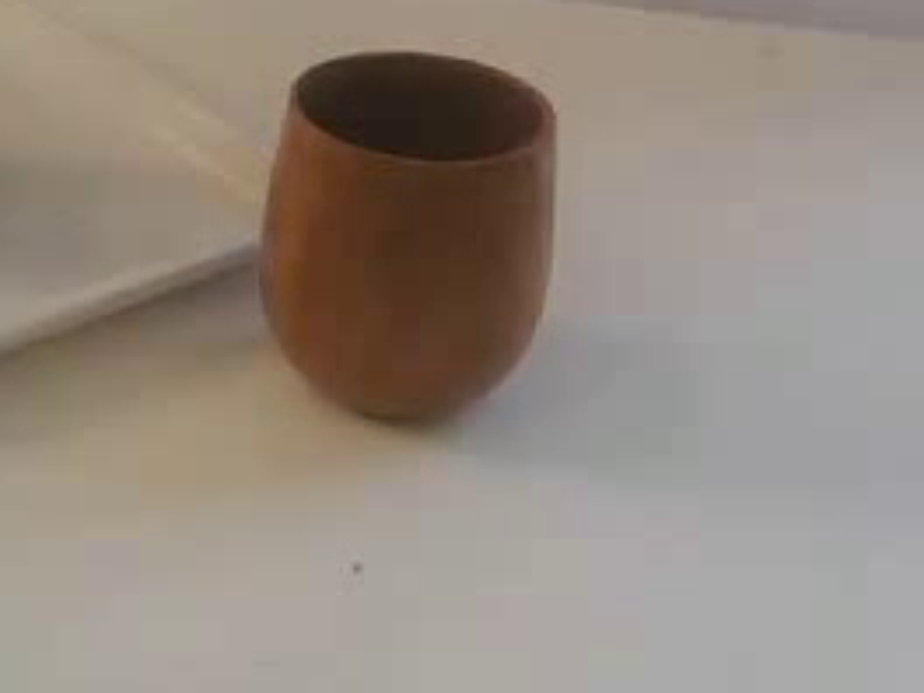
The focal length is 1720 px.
Is the brown wooden cup wider than 3.4 cm across?
A) Yes
B) No
Answer:
A
Does the white tray @ (92,190) have to shift right or left so it's in the horizontal middle of the photo?
A) right
B) left
Answer:
A
Compared with the white tray @ (92,190), is the brown wooden cup further right or left in the photo?
A) right
B) left
Answer:
A
